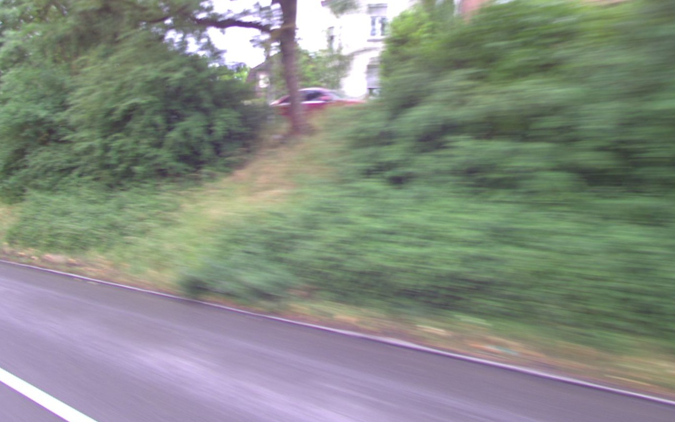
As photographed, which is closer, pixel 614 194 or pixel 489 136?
pixel 614 194

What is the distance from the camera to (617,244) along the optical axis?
17.3 feet

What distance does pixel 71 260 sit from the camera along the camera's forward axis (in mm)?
10611

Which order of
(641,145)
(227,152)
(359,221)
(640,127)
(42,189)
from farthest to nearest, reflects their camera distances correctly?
(42,189)
(227,152)
(359,221)
(640,127)
(641,145)

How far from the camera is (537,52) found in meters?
7.39

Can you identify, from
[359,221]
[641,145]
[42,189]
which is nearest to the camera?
[641,145]

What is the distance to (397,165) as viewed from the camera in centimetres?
826

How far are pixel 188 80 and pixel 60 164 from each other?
4.68m

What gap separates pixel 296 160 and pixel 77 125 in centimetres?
694

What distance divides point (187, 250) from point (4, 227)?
768 centimetres

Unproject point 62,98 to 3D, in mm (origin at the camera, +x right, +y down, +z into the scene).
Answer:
(-8345, -3319, 15059)

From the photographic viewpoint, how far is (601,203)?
5860mm

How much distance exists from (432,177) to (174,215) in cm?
590

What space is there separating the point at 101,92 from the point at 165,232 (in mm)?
3921

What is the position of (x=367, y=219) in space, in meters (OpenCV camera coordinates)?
(0.36, 0.09, 6.41)

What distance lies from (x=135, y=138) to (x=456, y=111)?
7.49 meters

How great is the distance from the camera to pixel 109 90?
11.8m

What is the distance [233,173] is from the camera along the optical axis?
41.4ft

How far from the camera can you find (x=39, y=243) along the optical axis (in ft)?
38.7

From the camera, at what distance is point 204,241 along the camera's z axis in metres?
9.20

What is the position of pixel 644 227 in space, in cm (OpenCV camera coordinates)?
(280, 14, 499)

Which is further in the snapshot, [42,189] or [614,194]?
[42,189]

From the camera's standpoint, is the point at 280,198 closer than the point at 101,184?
Yes
